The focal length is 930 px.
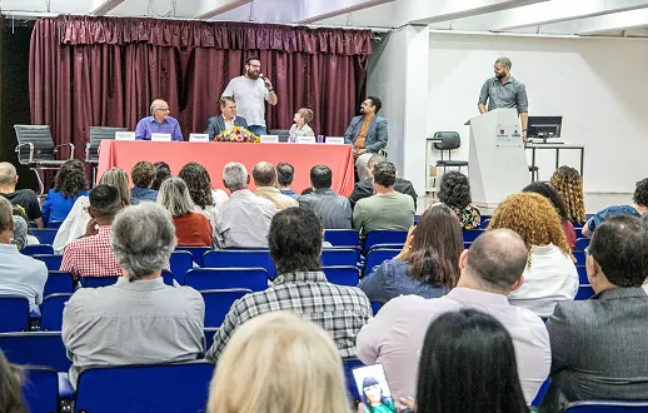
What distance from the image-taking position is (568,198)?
641cm

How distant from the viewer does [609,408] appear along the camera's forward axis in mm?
2372

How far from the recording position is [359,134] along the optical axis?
12419mm

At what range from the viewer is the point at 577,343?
264 centimetres

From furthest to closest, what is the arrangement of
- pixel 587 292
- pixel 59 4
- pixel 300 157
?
pixel 59 4 → pixel 300 157 → pixel 587 292

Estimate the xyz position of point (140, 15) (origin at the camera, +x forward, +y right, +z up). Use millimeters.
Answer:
(12754, -2527, 2631)

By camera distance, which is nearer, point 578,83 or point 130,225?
point 130,225

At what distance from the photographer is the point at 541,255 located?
3.85m

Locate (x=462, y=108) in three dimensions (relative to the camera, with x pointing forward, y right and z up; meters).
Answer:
(14.20, 2.12, 1.51)

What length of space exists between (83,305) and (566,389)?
152 centimetres

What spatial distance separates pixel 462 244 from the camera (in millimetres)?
3645

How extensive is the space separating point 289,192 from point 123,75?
6217 millimetres

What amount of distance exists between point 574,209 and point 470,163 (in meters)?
4.28

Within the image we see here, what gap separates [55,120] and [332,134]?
3.92m

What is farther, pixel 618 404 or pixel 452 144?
pixel 452 144

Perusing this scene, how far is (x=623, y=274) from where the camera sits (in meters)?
2.72

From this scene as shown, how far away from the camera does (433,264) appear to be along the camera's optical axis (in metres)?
3.58

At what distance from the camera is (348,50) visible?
13.6 meters

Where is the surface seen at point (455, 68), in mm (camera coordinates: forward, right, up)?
(14146, 2020, 2116)

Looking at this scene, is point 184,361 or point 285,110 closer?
point 184,361

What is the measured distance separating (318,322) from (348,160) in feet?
25.1

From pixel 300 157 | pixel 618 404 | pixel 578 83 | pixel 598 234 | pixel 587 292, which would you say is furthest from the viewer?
pixel 578 83

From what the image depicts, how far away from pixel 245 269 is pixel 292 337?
9.92 feet
